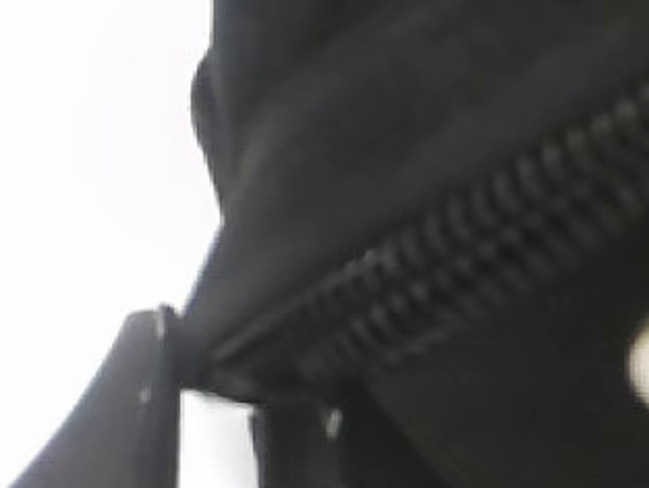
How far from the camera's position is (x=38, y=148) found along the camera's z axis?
267mm

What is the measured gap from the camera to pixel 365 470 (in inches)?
3.45

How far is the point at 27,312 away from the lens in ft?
0.815

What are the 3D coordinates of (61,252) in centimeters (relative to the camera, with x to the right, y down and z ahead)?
(-6.6, 0.2, 25.4)

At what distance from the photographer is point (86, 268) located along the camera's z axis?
0.826 feet

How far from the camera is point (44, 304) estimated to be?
249mm

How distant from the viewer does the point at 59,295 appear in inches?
9.83

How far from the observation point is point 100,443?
89 millimetres

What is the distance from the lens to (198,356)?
0.092 metres

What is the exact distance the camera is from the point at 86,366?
0.797 ft
